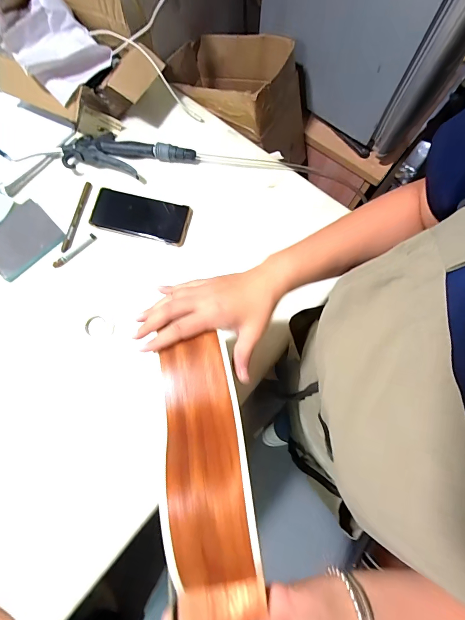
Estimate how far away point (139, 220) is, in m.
0.54
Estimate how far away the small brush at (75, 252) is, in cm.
52.3
